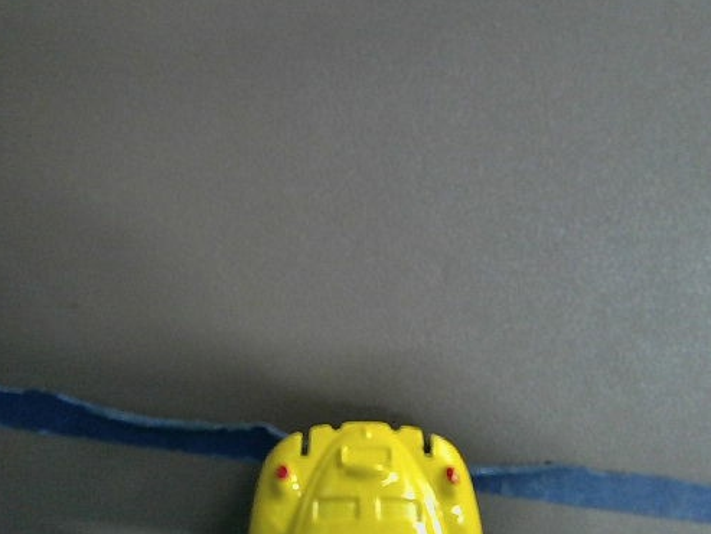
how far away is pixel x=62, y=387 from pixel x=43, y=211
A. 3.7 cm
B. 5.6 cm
A. 3.7 cm
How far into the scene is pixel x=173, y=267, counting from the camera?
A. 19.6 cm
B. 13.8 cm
B. 13.8 cm
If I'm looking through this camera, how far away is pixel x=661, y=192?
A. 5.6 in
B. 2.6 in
A. 5.6 in
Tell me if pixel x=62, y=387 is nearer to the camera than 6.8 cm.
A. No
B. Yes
A. No
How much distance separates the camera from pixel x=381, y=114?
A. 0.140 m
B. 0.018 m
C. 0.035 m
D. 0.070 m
A. 0.140 m
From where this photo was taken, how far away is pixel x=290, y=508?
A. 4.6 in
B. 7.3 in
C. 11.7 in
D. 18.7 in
A. 4.6 in
